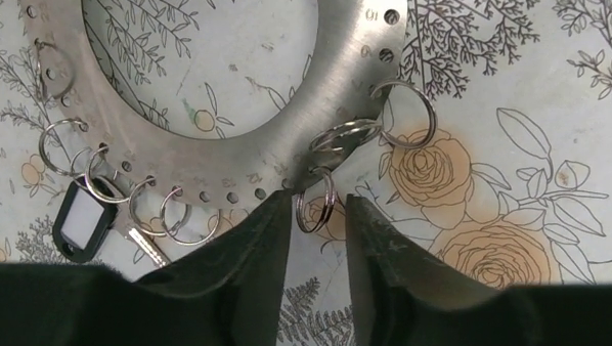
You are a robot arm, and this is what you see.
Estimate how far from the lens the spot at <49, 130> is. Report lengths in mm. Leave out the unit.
187
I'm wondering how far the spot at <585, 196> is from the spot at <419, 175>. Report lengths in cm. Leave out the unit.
5.0
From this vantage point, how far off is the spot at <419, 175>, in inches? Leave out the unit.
5.6
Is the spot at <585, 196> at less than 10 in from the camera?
yep
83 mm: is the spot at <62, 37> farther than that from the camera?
yep
